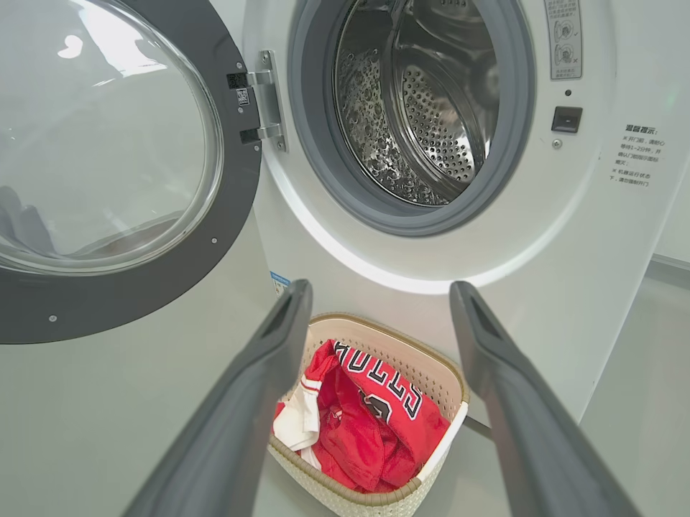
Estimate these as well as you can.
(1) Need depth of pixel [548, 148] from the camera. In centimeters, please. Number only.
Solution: 29.0
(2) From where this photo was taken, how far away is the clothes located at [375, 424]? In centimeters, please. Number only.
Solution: 43.7
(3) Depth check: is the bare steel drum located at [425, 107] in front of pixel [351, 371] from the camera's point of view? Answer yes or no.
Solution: No.
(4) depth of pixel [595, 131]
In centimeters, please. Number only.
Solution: 25.6
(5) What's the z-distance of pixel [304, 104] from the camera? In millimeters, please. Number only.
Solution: 456
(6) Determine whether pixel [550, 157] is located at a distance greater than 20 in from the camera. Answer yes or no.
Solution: No.
